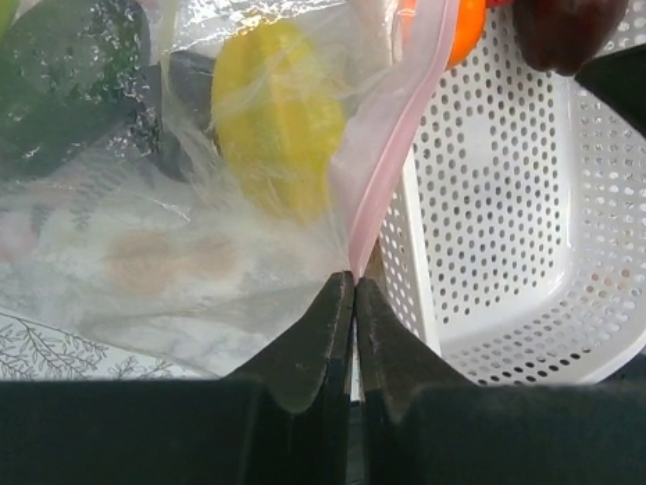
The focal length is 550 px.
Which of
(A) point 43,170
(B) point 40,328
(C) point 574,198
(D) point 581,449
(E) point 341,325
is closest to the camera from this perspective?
(D) point 581,449

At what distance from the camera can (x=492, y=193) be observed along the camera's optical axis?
42.1 cm

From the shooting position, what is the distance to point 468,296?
43.0 cm

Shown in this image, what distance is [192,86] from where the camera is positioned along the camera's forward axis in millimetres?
289

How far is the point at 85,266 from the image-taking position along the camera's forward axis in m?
0.309

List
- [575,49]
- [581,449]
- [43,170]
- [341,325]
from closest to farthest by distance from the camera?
1. [581,449]
2. [341,325]
3. [43,170]
4. [575,49]

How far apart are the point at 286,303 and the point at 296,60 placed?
16.8 centimetres

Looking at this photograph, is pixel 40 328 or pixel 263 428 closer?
pixel 263 428

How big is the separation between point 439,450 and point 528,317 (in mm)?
460

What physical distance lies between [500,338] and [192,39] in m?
0.320

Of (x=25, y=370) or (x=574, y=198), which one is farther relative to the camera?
(x=574, y=198)

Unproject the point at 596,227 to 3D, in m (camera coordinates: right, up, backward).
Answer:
(0.234, 0.013, -0.449)

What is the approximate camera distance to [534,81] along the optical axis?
16.48 inches

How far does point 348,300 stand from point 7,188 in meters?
0.234

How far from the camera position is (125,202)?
0.308m

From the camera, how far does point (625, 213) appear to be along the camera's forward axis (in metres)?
0.424

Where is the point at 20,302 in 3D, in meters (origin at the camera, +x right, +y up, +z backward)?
(-0.162, -0.032, -0.302)

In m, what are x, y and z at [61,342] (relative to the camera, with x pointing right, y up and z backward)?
(-0.146, -0.056, -0.315)

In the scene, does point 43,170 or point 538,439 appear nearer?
point 538,439

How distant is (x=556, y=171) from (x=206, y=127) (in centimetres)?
30.3

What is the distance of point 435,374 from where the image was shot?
0.083 metres

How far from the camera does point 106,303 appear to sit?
0.316m

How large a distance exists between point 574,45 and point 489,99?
0.072m
